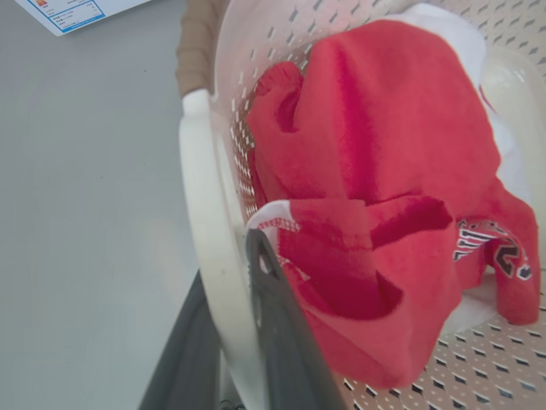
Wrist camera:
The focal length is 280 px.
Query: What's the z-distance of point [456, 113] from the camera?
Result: around 0.13 metres
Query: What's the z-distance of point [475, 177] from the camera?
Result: around 0.15 metres
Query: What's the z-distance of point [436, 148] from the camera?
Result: around 0.13 metres
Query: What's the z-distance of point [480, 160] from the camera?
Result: around 0.15 metres
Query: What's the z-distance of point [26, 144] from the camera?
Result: around 0.38 metres
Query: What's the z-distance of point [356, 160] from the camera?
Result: around 0.13 metres
